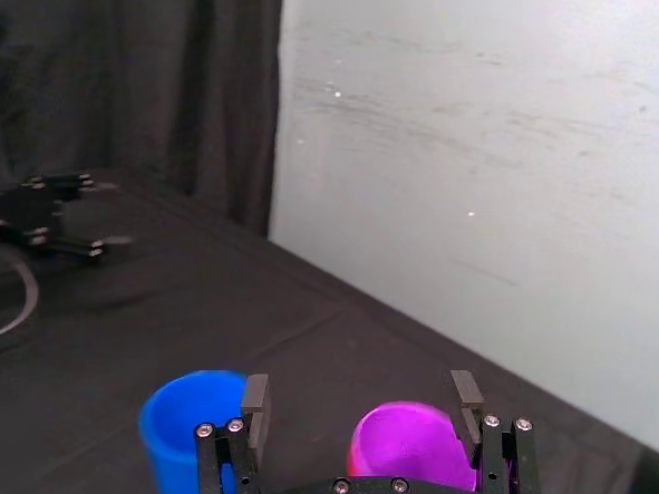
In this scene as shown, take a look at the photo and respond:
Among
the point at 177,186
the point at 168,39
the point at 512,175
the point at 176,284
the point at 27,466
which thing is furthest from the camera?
the point at 177,186

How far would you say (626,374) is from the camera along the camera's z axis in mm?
629

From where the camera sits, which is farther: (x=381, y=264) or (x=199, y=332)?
(x=381, y=264)

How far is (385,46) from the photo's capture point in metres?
0.756

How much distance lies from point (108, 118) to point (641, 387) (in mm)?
965

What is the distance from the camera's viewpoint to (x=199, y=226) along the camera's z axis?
2.116 ft

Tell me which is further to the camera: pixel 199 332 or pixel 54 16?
pixel 54 16

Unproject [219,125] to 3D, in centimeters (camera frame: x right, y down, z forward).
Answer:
(-22.6, -24.9, 90.2)

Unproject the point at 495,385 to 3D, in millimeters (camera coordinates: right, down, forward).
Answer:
(158, 132, 414)

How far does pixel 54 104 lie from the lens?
723mm

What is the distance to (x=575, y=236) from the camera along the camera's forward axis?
631mm

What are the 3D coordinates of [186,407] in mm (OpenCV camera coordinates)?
(-87, 98, 265)

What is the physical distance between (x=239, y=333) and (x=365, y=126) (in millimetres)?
519

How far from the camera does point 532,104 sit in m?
0.629

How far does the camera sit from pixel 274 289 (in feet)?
1.699

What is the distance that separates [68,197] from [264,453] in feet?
0.983

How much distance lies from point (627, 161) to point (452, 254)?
29.1cm

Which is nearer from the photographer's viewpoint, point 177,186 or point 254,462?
point 254,462

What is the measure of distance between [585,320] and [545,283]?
0.076 metres

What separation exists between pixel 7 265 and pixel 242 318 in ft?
0.899

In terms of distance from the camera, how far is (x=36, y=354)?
370 millimetres

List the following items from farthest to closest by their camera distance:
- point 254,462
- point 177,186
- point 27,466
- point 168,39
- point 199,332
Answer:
point 177,186 → point 168,39 → point 199,332 → point 27,466 → point 254,462

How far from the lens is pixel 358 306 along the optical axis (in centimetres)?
50.8
